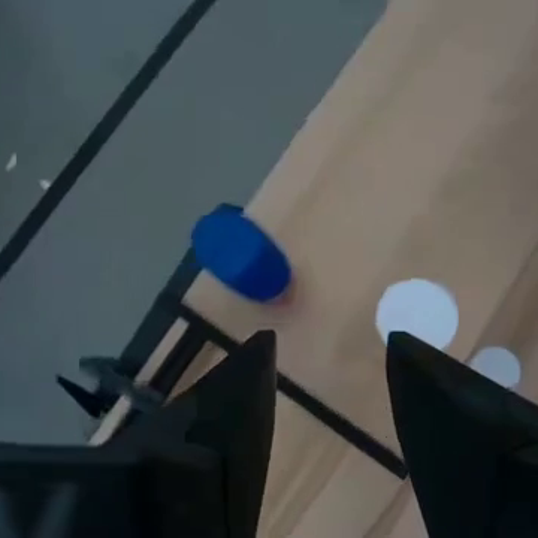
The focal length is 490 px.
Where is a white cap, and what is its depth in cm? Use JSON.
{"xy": [416, 305], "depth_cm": 27.2}
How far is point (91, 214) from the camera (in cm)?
156.5
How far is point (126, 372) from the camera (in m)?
0.51
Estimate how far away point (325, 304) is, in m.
0.35
